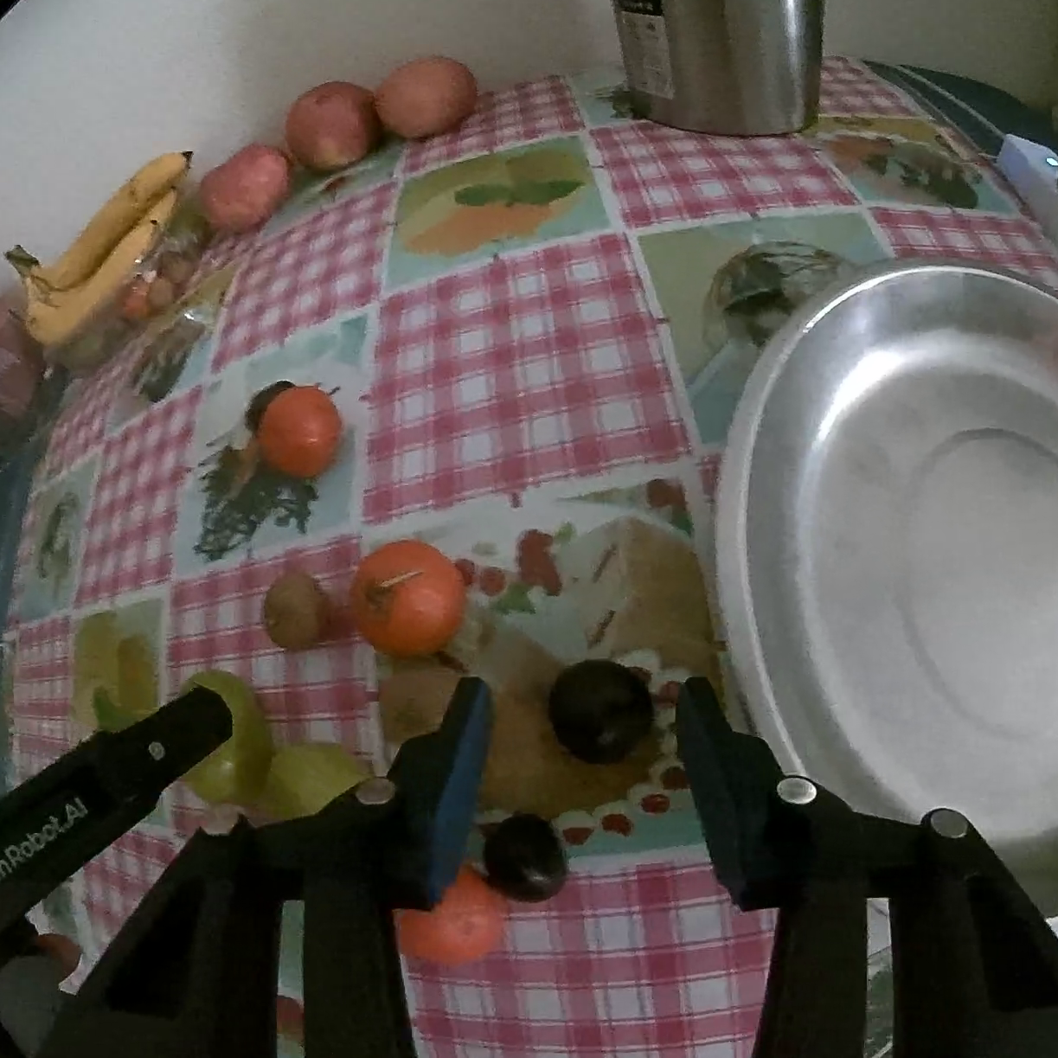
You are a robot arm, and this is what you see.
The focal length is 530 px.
1. Which way would a fan aimed from the kiwi at the dark round fruit near 602,712 push the air, right or left as seen by the camera?
a: right
b: left
a
2. Panning a tight window horizontally from the dark round fruit near 602,712 toward the kiwi: is that a pan to the right or left?
a: left
b: right
a
3. Suppose someone pokes the steel plate near 755,497 so it slides left in the picture; does it go toward the centre or away from the centre of the frame?
a: away from the centre
b: toward the centre
b
